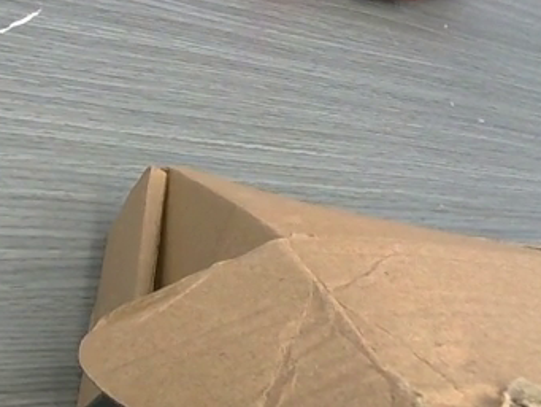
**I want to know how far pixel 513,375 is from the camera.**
7.6cm

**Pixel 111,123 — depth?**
24.7cm

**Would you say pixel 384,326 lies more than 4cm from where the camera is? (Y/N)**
Y

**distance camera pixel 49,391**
19.2cm

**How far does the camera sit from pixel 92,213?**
22.6cm

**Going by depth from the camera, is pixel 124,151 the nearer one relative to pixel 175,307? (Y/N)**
N

